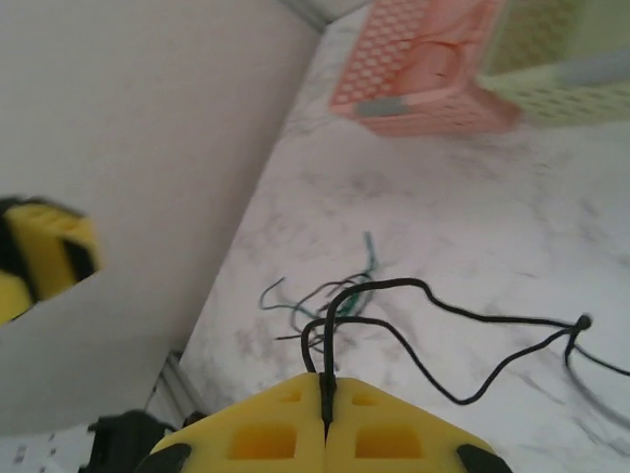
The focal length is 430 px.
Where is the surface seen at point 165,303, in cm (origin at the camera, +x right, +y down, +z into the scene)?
(-27.9, 12.5, 79.9)

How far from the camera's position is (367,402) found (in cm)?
7.7

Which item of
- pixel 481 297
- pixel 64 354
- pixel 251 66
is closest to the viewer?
pixel 481 297

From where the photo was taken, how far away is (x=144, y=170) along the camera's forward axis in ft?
2.465

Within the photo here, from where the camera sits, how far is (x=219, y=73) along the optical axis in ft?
2.623

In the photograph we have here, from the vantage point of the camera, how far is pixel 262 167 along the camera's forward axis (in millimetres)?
858

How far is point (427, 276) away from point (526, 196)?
0.109m

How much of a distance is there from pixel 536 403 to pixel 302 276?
12.98 inches

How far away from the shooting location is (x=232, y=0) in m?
0.796

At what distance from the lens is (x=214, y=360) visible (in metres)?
0.659

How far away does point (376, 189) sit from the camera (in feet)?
1.649

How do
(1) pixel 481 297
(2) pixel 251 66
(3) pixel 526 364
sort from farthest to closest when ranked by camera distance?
(2) pixel 251 66
(1) pixel 481 297
(3) pixel 526 364

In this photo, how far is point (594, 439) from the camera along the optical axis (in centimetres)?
24.1

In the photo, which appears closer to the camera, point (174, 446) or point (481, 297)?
point (174, 446)

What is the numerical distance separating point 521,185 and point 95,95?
66.0cm

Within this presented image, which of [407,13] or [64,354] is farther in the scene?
[64,354]

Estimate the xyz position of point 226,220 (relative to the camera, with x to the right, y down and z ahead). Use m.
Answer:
(-0.172, -0.032, 0.840)

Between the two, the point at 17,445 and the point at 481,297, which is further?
the point at 17,445

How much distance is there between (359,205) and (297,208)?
0.148 meters

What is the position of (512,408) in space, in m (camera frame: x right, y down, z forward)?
(0.133, 0.116, 0.284)

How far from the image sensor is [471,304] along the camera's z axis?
1.118 feet

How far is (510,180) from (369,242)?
16.6 cm

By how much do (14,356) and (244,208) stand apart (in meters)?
0.449
